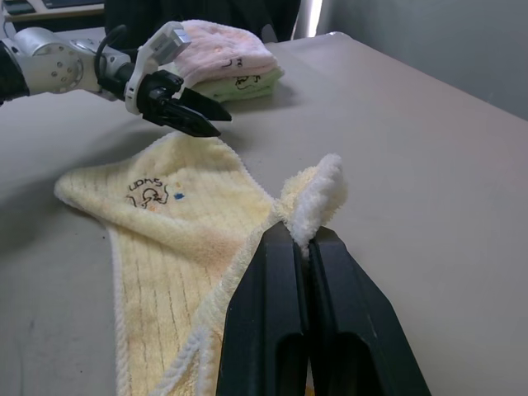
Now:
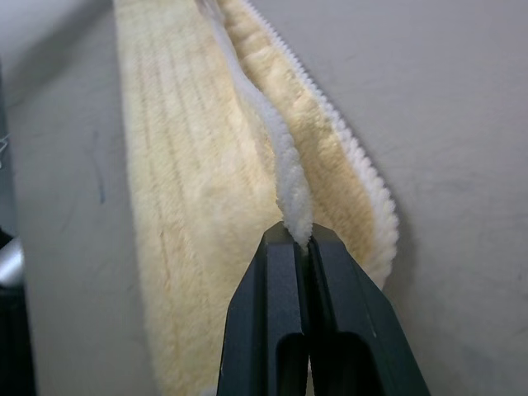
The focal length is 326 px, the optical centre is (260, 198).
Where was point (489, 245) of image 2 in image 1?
out of view
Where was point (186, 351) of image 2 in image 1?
out of view
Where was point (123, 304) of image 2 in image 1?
out of view
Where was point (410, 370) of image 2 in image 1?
on the gripper
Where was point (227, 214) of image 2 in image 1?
out of view
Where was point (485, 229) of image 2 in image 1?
out of view
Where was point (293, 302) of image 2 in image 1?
on the gripper
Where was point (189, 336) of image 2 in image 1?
out of view
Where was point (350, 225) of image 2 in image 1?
out of view
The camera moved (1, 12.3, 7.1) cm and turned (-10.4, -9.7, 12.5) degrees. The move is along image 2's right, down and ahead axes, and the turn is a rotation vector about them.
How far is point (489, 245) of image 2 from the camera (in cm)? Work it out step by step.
In image 1: out of view, so can't triangulate
Depth ≈ 12.2 cm
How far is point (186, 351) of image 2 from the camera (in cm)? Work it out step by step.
In image 1: out of view, so can't triangulate
Depth ≈ 10.7 cm
